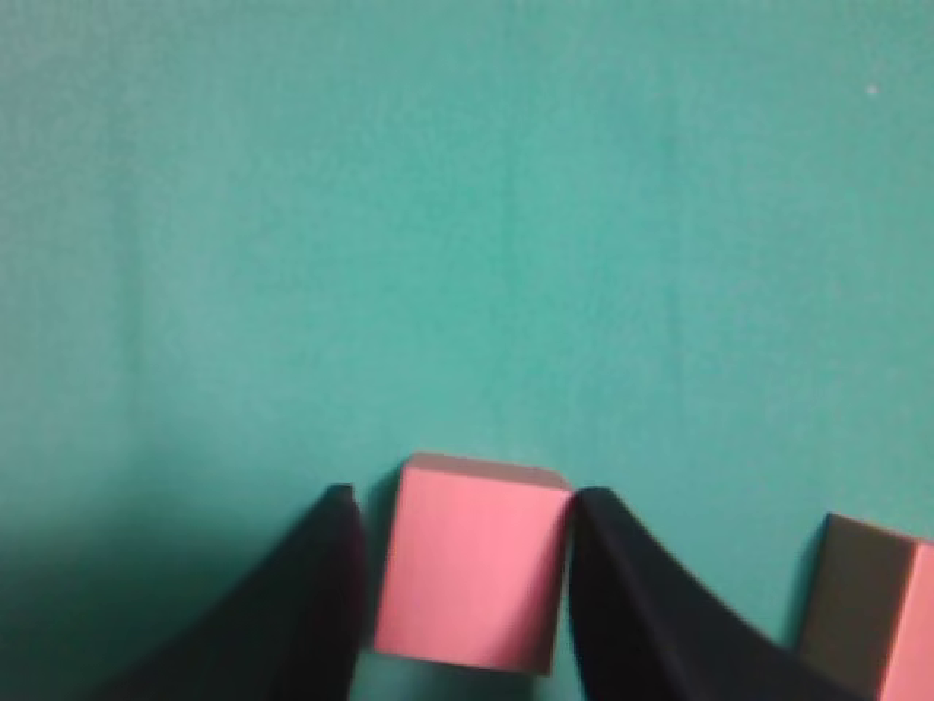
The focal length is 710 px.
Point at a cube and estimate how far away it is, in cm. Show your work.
Location: (470, 564)
Edge pixels: (386, 551), (560, 576)
Apparent size = √((560 − 386)² + (576 − 551)²) = 176 px
Real size ≈ 2.9 cm
Distance from the camera = focal length × real size / apparent size = 710 × 2.9 / 176 = 11.7 cm
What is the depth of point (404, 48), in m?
0.15
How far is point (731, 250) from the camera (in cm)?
14.6
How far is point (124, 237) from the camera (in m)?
0.15
